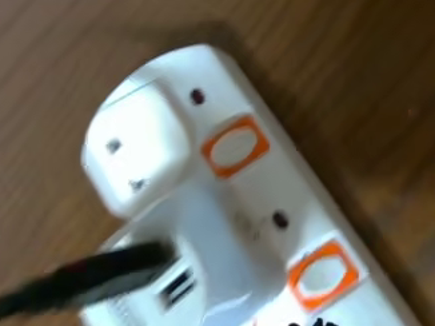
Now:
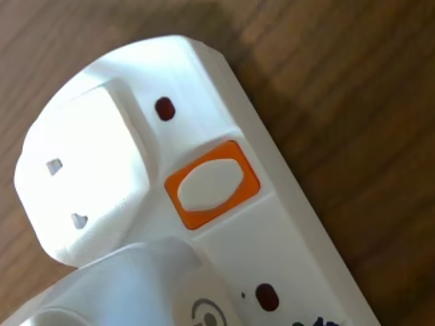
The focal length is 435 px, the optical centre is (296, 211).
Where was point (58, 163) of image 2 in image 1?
[115, 145]
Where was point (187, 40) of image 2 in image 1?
[210, 47]
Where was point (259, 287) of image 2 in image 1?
[275, 213]
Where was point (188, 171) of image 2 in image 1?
[218, 139]
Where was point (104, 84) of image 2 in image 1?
[151, 83]
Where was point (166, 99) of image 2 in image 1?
[197, 90]
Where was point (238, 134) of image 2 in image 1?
[251, 111]
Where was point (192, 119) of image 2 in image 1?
[217, 103]
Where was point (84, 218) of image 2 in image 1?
[138, 183]
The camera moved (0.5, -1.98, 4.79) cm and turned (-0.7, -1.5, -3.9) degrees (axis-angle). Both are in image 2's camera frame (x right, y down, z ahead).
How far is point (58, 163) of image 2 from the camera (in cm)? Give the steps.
Match in image 1: (115, 145)
Lens distortion: small
Without the rotation = (115, 145) rotated by (0.7, 1.5, 3.9) degrees = (133, 129)
Parallax in x = 133 - 58 = 75 px
Pixels from centre = 133 - 296 = -163 px
Depth = (focal length * move right - pixels from centre * move ahead) / parallax = (435 * 0.5 - (-163) * 4.79) / 75 = (217.5 - (-780.77)) / 75 = 998.27 / 75 = 13.3 cm
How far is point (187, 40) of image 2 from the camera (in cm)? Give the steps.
Match in image 1: (210, 47)
Lens distortion: small
Without the rotation = (210, 47) rotated by (0.7, 1.5, 3.9) degrees = (233, 37)
Parallax in x = 233 - 187 = 46 px
Pixels from centre = 233 - 296 = -63 px
Depth = (focal length * move right - pixels from centre * move ahead) / parallax = (435 * 0.5 - (-63) * 4.79) / 46 = (217.5 - (-301.77)) / 46 = 519.27 / 46 = 11.3 cm
